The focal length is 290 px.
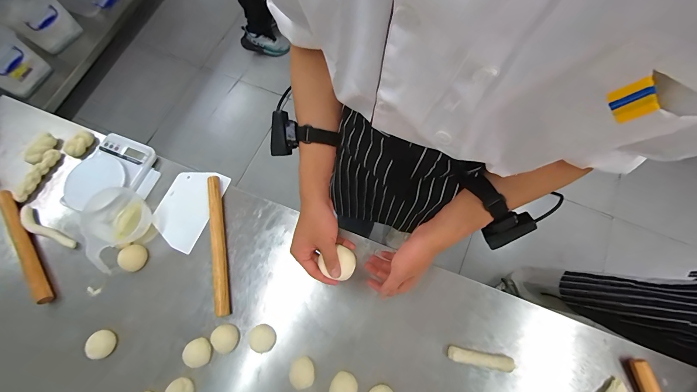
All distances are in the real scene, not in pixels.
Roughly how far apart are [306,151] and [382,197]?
312 mm

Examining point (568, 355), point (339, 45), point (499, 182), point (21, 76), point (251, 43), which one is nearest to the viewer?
point (339, 45)

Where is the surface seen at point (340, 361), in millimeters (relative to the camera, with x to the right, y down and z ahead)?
(-16, 321, 570)

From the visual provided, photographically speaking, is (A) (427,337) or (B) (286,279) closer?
(A) (427,337)

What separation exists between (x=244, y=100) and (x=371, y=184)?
133.1cm

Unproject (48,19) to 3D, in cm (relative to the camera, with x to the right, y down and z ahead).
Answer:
(-128.5, -75.7, 125.9)

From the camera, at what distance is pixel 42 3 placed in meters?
1.206

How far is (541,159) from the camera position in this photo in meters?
0.291

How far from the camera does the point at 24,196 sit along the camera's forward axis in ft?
2.175

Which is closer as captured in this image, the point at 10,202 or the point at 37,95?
the point at 10,202

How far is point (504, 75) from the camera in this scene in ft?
0.703

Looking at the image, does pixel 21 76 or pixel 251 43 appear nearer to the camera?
pixel 21 76

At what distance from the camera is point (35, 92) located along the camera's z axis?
129.7 cm

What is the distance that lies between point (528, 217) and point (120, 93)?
6.329ft

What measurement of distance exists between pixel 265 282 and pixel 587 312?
106.1 cm

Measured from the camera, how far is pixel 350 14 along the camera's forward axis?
0.849 feet

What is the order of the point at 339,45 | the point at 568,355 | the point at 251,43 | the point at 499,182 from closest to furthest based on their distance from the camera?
the point at 339,45 → the point at 499,182 → the point at 568,355 → the point at 251,43

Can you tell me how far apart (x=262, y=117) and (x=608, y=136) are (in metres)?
1.744

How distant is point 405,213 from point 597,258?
4.200ft

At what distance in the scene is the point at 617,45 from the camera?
18.1 cm

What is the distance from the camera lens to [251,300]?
1.985 ft

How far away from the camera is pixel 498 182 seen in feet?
1.308

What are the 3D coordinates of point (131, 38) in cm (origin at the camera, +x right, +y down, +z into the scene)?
(-118.3, -86.3, 160.6)
